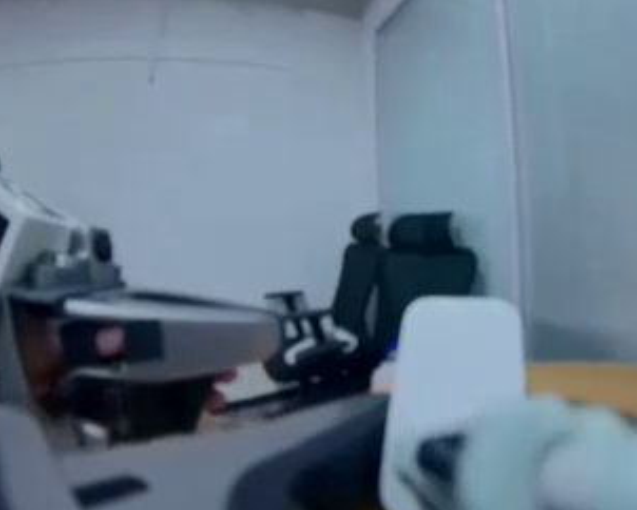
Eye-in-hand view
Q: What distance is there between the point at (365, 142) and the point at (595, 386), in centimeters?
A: 178.7 cm
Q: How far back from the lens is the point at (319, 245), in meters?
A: 2.017 m
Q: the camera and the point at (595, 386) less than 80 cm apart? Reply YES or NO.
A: YES
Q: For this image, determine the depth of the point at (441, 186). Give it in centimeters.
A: 125.4 cm
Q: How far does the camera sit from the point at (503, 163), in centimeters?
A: 89.8 cm
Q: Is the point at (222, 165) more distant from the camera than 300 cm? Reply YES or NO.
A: NO
